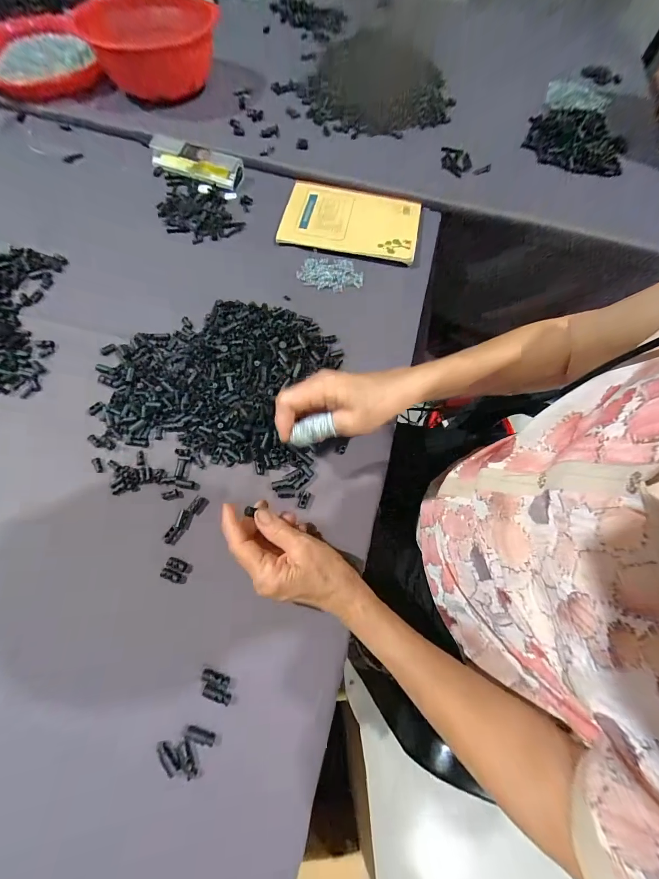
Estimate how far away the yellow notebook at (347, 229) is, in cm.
50.6
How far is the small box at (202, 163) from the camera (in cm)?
54.2
